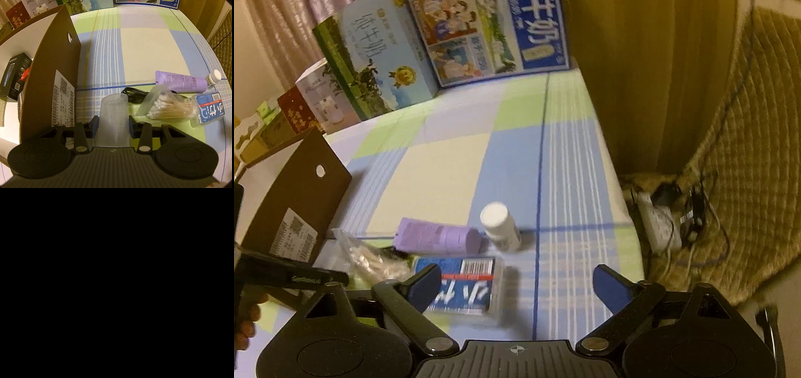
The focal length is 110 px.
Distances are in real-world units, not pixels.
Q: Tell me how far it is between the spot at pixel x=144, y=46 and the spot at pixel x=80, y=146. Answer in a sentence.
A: The real-world distance between the spot at pixel x=144, y=46 and the spot at pixel x=80, y=146 is approximately 23.4 cm.
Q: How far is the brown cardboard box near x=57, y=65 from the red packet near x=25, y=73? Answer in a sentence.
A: The straight-line distance between the brown cardboard box near x=57, y=65 and the red packet near x=25, y=73 is 11.7 cm.
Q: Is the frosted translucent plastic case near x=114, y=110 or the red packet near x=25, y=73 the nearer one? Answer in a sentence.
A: Of the frosted translucent plastic case near x=114, y=110 and the red packet near x=25, y=73, nearest the camera position is the frosted translucent plastic case.
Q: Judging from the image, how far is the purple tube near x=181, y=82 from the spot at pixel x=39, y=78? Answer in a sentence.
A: The estimated distance from the spot at pixel x=39, y=78 to the purple tube near x=181, y=82 is 20.9 cm.
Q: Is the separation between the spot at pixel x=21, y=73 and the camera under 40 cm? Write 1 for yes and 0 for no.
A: 1
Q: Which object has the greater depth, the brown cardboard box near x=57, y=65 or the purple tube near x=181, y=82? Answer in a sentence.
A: Measured from the camera, the farther of the brown cardboard box near x=57, y=65 and the purple tube near x=181, y=82 is the purple tube.
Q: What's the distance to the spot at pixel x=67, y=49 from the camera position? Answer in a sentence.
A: The spot at pixel x=67, y=49 sits 15.5 cm from the camera.
